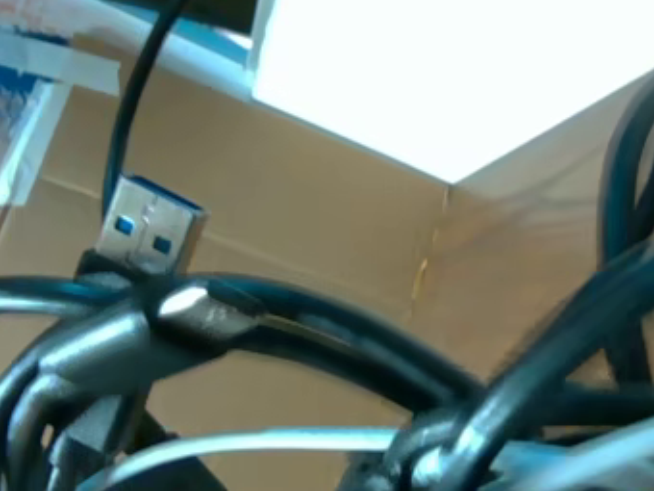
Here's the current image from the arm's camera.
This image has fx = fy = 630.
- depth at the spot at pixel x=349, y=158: 101.6 centimeters
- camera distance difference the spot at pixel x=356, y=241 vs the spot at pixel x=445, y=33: 34.1 centimeters
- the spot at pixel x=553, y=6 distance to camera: 55.0 centimeters
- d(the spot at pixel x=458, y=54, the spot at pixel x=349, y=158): 35.6 centimeters
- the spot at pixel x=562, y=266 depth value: 59.4 centimeters
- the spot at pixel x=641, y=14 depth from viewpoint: 51.1 centimeters
